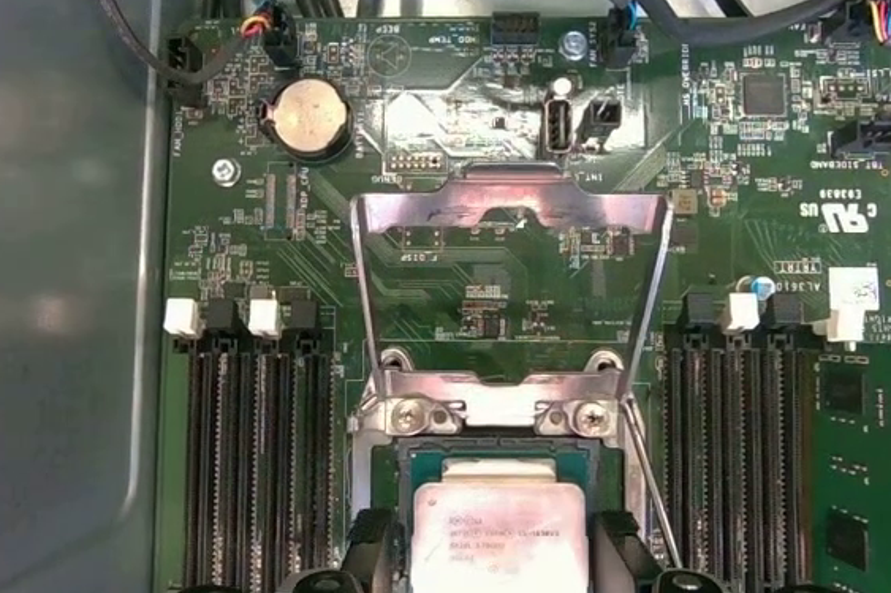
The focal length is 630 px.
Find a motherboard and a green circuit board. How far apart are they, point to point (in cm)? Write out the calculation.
Motherboard: at (800, 386), depth ≈ 15.8 cm
Green circuit board: at (730, 128), depth ≈ 16.9 cm
Difference across the image ≈ 6.9 cm
Depth difference = 16.9 − 15.8 = 1.1 cm
Total distance = √(difference across the image² + depth difference²) = √(6.9² + 1.1²) = 7.0 cm
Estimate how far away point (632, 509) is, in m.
0.160
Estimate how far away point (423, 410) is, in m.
0.160
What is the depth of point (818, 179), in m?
0.167
